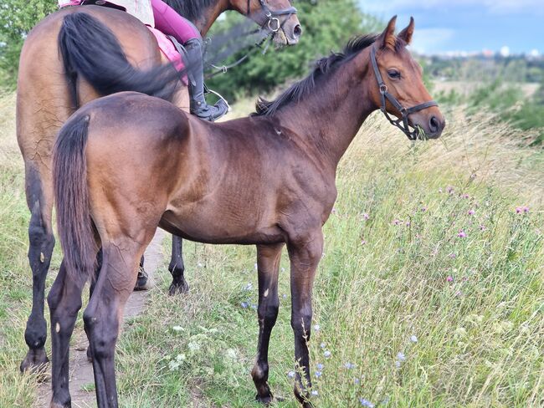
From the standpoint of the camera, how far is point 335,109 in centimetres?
368

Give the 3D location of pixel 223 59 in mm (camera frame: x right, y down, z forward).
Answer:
(-290, -870, 3551)

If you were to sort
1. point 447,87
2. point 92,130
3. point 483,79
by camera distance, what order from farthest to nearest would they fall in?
point 483,79 > point 447,87 > point 92,130

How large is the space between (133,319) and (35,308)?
847 millimetres

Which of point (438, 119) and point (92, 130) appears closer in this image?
point (92, 130)

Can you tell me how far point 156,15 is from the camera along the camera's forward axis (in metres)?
4.44

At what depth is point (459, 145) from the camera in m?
8.26

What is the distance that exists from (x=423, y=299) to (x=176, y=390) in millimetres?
1860

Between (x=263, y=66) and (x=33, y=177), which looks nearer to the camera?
(x=33, y=177)

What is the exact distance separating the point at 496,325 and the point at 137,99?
8.01ft

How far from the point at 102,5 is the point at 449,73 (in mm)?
19620

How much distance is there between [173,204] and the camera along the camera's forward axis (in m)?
3.01

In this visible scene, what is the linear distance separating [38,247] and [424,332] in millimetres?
2566

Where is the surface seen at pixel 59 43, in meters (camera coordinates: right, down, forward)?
(-1.32, -0.99, 3.65)

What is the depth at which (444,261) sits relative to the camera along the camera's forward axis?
14.7 feet

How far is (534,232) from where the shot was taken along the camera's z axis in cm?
500

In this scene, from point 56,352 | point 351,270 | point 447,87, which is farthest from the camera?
point 447,87

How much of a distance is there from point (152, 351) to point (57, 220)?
1.50m

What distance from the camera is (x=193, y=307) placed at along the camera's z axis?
15.1ft

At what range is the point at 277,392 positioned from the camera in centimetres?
388

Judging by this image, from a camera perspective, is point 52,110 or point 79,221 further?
point 52,110

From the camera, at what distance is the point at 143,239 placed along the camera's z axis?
2908 mm

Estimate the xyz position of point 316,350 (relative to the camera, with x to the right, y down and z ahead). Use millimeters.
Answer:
(247, 810, 3250)
